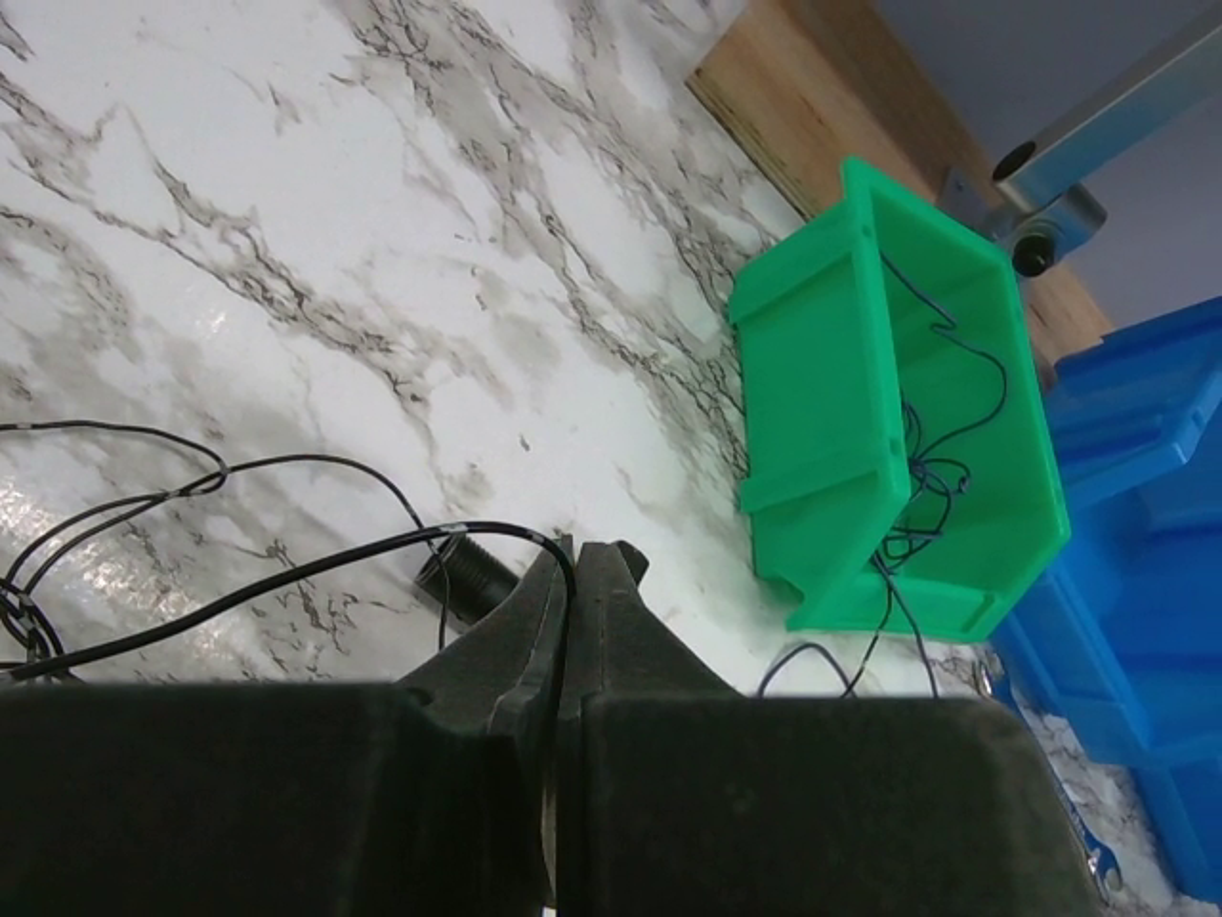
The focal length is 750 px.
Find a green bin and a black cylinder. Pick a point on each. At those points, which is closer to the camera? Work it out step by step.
Green bin: at (833, 335), depth ≈ 28.8 cm
Black cylinder: at (482, 581), depth ≈ 22.0 cm
Compare the depths: 22.0 < 28.8
Closer: black cylinder
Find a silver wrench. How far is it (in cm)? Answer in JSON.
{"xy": [990, 673], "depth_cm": 38.4}
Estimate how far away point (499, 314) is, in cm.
27.3
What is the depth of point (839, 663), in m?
0.325
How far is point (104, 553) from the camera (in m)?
0.184
